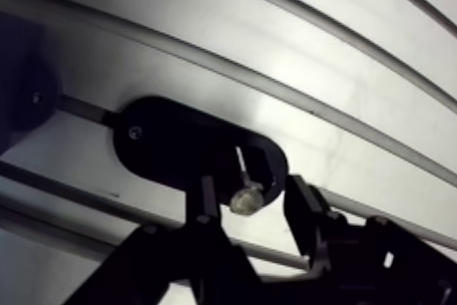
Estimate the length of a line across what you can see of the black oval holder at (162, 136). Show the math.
True span ≈ 4.5 cm
Edge pixels: (180, 191), (209, 115)
Span in pixels = √((209 - 180)² + (191 - 115)²) = 81 px
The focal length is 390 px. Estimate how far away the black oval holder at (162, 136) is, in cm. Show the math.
Depth = focal length · true span / span in pixels = 390 · 4.5 / 81 = 21.7 cm
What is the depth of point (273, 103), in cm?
21.8
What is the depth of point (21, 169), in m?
0.22
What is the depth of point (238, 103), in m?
0.22
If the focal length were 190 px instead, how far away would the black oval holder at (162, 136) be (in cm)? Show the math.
Depth = focal length · true span / span in pixels = 190 · 4.5 / 81 = 10.6 cm
